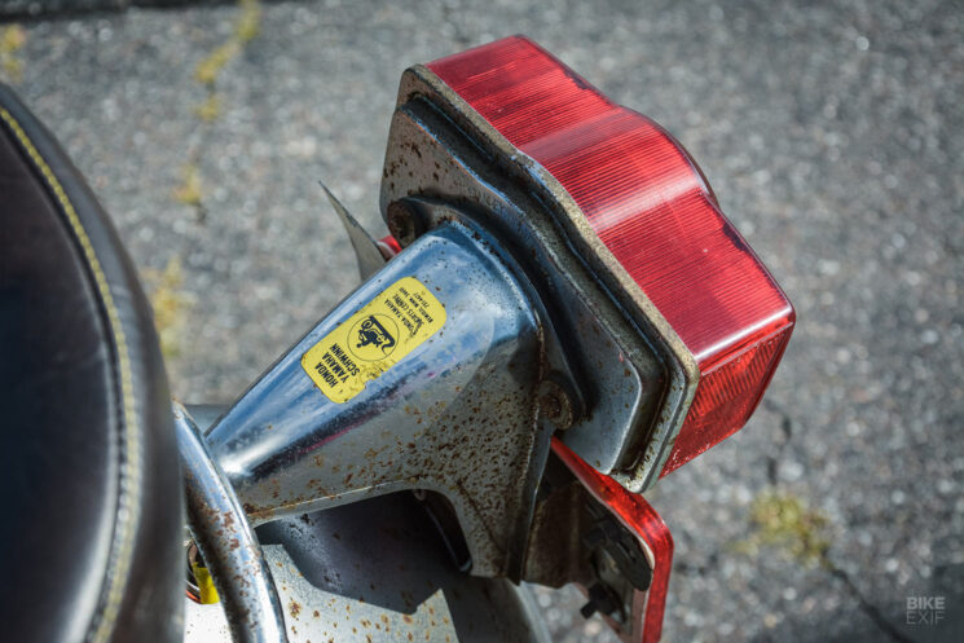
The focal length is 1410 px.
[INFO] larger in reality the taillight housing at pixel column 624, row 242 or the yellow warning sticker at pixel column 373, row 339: The taillight housing.
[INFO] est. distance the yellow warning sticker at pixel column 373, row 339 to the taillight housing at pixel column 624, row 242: 8.1 centimetres.
